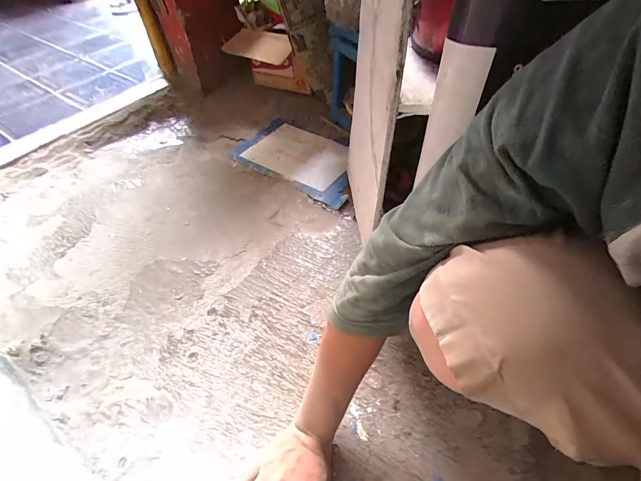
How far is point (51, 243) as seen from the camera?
2.156 feet

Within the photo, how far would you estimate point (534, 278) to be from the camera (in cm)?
17.5

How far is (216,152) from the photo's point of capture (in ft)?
2.956

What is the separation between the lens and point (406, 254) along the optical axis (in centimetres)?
26.0

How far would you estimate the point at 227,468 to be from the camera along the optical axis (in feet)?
1.295

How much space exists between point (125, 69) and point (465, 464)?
148.9cm

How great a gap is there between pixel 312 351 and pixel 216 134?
2.489ft

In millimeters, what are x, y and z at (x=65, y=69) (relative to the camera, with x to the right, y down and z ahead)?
(-938, -630, 1137)

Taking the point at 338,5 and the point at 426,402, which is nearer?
the point at 426,402

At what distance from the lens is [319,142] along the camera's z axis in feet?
3.008

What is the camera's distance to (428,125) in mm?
372

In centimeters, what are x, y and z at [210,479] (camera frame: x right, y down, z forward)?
(-13.9, 30.1, 38.9)

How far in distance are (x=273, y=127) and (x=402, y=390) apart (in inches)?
32.10

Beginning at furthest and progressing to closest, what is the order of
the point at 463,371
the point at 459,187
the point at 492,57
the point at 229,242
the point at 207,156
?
the point at 207,156 → the point at 229,242 → the point at 492,57 → the point at 459,187 → the point at 463,371

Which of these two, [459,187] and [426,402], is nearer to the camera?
[459,187]

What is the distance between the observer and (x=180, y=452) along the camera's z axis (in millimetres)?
407

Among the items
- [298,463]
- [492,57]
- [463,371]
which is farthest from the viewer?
[298,463]

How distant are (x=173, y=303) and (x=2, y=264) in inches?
15.28

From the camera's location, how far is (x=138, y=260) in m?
0.626

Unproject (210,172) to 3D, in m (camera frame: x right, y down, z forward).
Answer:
(-0.296, -0.183, 0.834)

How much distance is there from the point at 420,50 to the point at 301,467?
23.04 inches

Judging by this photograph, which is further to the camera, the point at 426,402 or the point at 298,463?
the point at 426,402

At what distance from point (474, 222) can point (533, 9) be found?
203 mm
